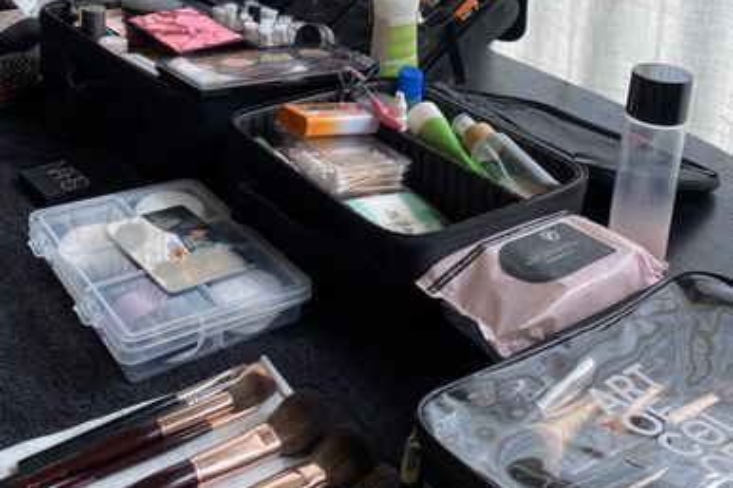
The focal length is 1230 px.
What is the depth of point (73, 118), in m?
1.01
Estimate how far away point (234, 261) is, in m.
0.79
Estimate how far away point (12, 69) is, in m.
1.09
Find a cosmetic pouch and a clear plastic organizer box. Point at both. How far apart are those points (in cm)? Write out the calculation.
Cosmetic pouch: pixel (365, 244), depth ≈ 72.9 cm
Clear plastic organizer box: pixel (149, 302), depth ≈ 74.7 cm
Gap in the image plane ≈ 13.6 cm
Depth gap = 74.7 - 72.9 = 1.8 cm
Straight-line distance = sqrt(gap in the image plane^2 + depth gap^2) = sqrt(13.6^2 + 1.8^2) = 13.7 cm
